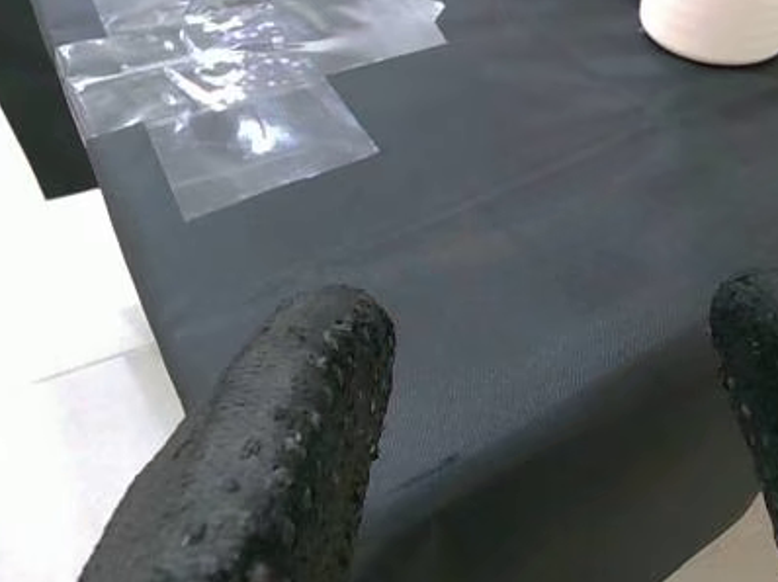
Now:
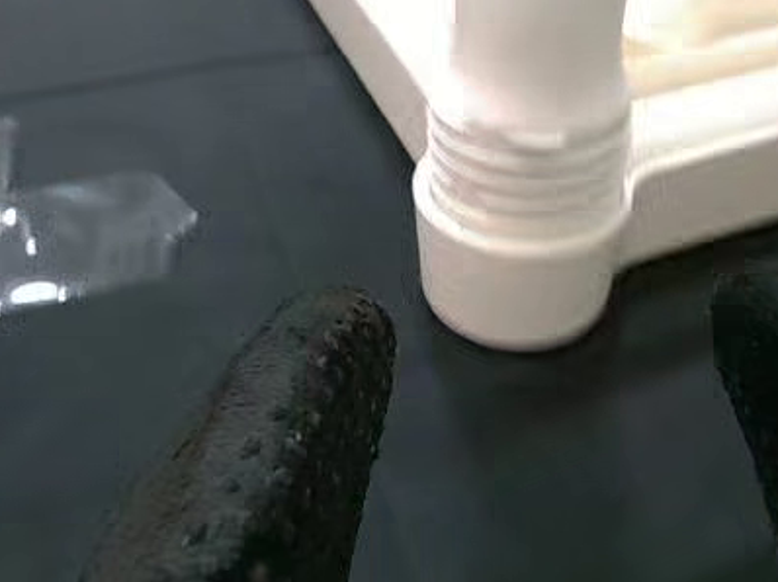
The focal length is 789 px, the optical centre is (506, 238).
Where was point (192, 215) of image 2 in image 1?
[437, 3]
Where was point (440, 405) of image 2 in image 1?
[703, 99]
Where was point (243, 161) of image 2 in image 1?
out of view
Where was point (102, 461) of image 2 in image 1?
[483, 151]
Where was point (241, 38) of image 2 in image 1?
out of view
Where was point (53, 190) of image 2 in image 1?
out of view
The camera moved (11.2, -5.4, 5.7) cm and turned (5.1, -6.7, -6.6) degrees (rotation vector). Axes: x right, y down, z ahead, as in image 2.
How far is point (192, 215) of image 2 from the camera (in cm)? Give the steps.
Match in image 1: (437, 3)
Lens distortion: small
With the camera's turn undone = (437, 3) rotated by (-5.1, 6.7, 6.6) degrees = (553, 77)
Disparity in x = 553 - 192 = 361 px
Pixels from centre = 553 - 506 = 47 px
Depth = (focal length × move right - pixels from centre × move ahead) / disparity = (789 × 11.2 - 47 × 5.7) / 361 = (8836.8 - 267.9) / 361 = 8568.9 / 361 = 23.7 cm
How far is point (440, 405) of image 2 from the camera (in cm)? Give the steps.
Match in image 1: (703, 99)
Lens distortion: small
With the camera's turn undone = (703, 99) rotated by (-5.1, 6.7, 6.6) degrees = (813, 196)
Disparity in x = 813 - 440 = 373 px
Pixels from centre = 813 - 506 = 307 px
Depth = (focal length × move right - pixels from centre × move ahead) / disparity = (789 × 11.2 - 307 × 5.7) / 373 = (8836.8 - 1749.9) / 373 = 7086.9 / 373 = 19.0 cm
